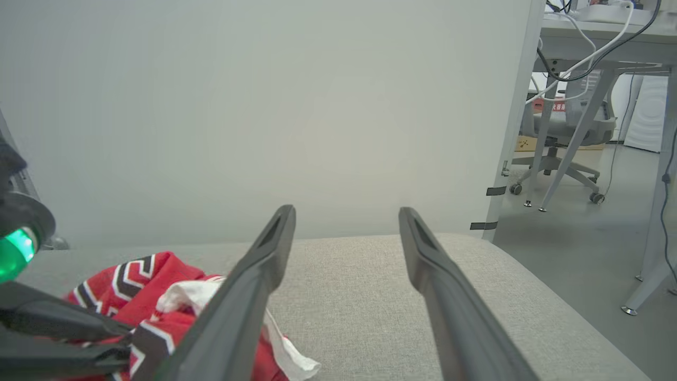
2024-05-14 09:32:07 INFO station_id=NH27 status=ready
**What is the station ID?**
The station ID is NH27.

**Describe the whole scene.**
Red fabric with black and white zigzag patterns lies bunched on a light grey surface, with dark gripper fingers around it and a green light at the left edge. A plain white panel stands behind the surface. To the right are a desk with hanging cables and an office chair on a grey floor.

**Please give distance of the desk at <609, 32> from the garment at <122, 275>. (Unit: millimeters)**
917

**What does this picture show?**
It shows a gripper's view of a light grey surface with bunched red patterned fabric, in front of a white panel and an office area.

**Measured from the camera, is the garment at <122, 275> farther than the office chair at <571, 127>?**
no

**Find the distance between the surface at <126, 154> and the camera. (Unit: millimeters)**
601

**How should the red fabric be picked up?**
Grip it gently by a loose fold and lift slowly so it doesn't snag or stretch.

